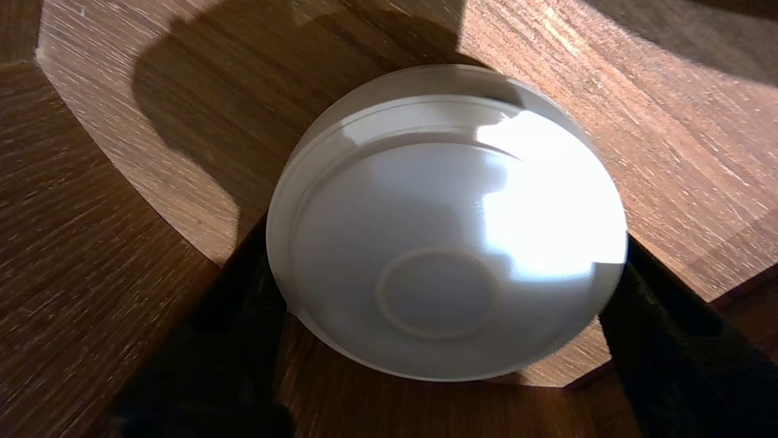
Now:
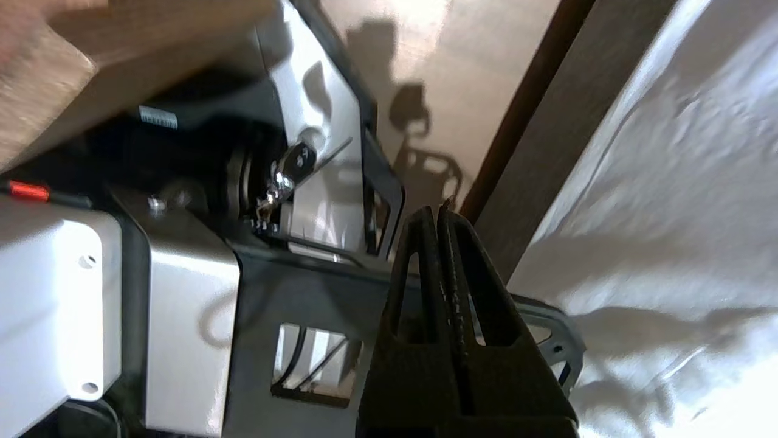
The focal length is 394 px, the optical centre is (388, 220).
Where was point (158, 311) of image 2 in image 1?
out of view
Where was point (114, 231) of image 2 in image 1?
out of view
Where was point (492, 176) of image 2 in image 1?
hidden
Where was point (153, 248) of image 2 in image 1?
out of view
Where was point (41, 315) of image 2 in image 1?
out of view
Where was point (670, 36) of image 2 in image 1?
out of view
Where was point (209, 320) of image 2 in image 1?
out of view
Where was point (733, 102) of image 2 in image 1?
out of view
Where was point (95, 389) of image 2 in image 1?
out of view
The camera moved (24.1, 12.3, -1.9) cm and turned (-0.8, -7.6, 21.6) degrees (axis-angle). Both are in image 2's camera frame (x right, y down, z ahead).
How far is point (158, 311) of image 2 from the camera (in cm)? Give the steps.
Match in image 1: out of view, so can't triangulate
Depth by eye ≈ 25.4 cm
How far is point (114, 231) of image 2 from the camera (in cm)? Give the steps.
Match in image 1: out of view, so can't triangulate
Depth by eye ≈ 25.7 cm
